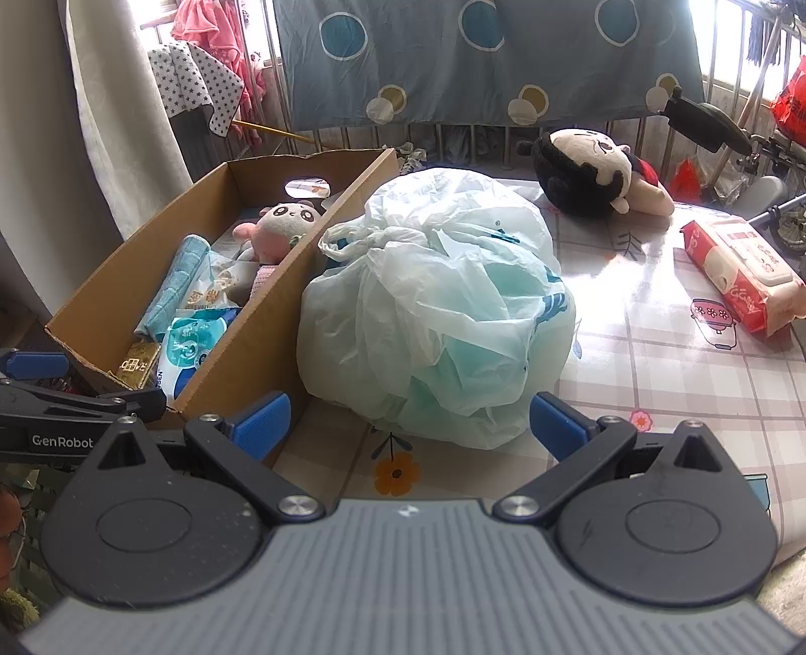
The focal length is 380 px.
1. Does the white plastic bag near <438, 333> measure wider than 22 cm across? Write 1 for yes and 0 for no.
0
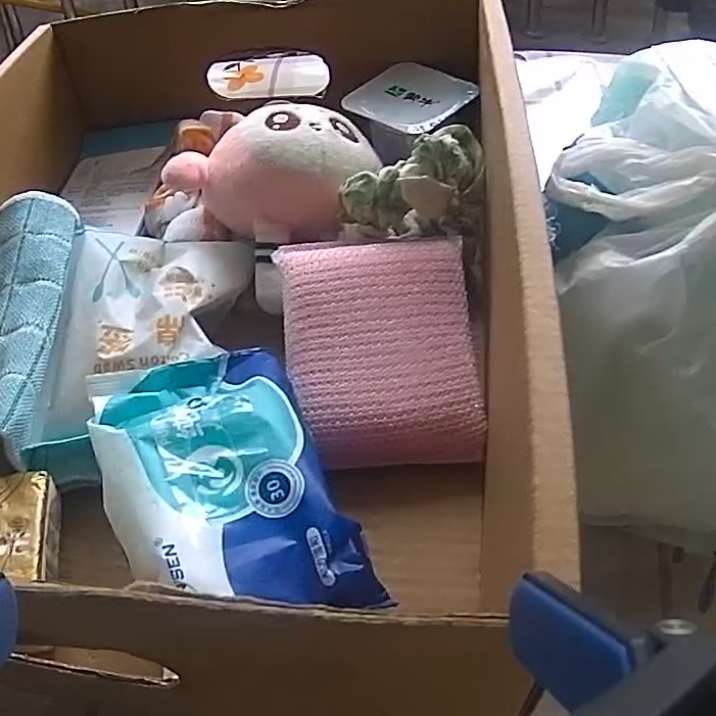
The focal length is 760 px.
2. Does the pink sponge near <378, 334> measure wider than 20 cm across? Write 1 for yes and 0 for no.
0
